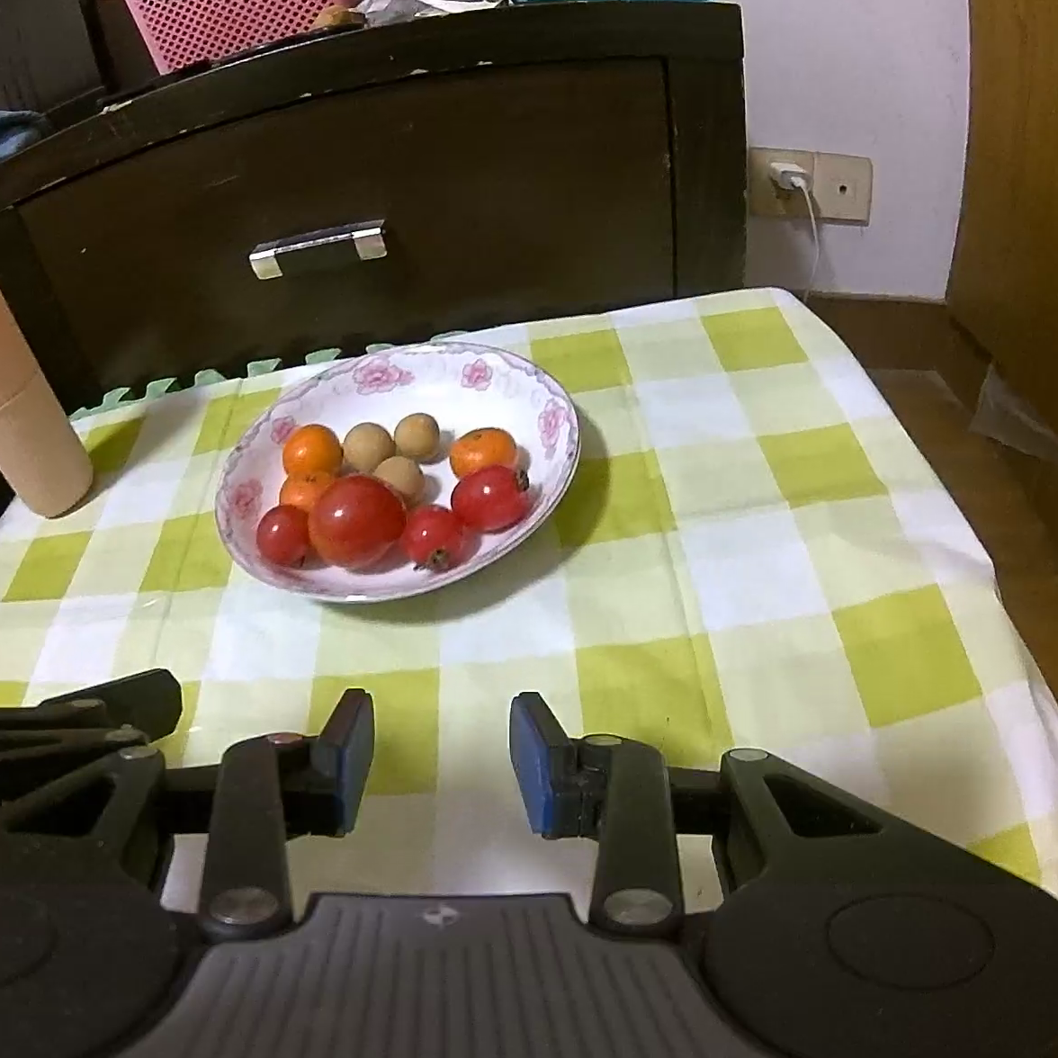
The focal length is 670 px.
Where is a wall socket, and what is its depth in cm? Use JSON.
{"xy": [840, 176], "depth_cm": 62.2}
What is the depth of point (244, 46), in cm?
47.4
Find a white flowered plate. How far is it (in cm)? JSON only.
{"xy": [466, 383], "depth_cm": 36.7}
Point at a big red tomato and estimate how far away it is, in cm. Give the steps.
Pixel: (490, 501)
Opposite edges: (451, 499), (529, 499)
Span in the image = 529 - 451 = 78 px
Real span ≈ 3.5 cm
Depth = focal length × real span / span in the image = 670 × 3.5 / 78 = 30.1 cm
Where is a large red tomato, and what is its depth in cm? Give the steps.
Pixel: (355, 522)
Opposite edges: (323, 559), (386, 485)
Span in the image = √((386 - 323)² + (559 - 485)²) = 97 px
Real span ≈ 4.2 cm
Depth = focal length × real span / span in the image = 670 × 4.2 / 97 = 29.0 cm
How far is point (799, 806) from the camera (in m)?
0.074
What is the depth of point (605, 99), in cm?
31.1
